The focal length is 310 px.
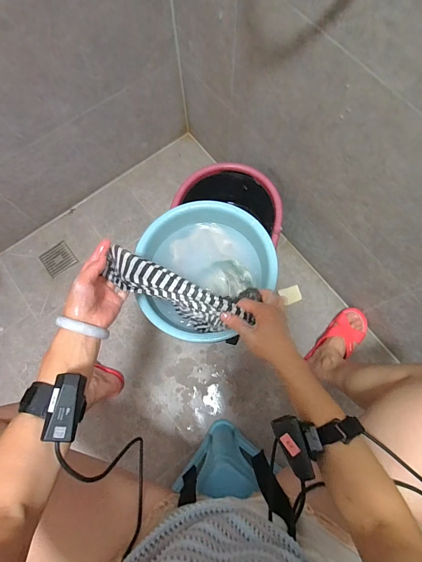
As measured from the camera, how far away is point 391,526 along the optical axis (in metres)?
0.32

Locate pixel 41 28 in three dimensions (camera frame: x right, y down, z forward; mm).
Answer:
(-335, -499, 618)

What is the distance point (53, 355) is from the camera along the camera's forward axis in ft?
1.31

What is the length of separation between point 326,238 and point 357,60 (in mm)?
417

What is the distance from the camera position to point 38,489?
33.3 centimetres

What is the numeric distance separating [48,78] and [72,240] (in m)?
0.47

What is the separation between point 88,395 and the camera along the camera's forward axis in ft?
2.46

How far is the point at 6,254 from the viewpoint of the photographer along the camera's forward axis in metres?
1.01

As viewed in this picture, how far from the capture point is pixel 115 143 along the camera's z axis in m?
0.95

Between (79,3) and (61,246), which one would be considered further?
(61,246)

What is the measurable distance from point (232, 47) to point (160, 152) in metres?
0.50

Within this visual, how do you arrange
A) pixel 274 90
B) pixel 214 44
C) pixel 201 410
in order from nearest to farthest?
1. pixel 274 90
2. pixel 214 44
3. pixel 201 410

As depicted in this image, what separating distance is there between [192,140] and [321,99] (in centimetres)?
66.5

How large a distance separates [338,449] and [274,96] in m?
0.62

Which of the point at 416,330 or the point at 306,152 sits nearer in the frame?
the point at 306,152

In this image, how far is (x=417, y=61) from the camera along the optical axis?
14.94 inches

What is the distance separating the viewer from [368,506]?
13.47 inches

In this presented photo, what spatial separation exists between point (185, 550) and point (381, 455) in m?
0.27

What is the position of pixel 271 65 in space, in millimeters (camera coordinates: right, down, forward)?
(112, -397, 578)

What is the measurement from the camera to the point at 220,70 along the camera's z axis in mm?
711

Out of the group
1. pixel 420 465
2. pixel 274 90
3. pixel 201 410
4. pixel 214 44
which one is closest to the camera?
pixel 420 465

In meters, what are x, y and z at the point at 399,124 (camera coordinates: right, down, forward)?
(0.271, -0.226, 0.450)

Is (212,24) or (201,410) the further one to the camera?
(201,410)
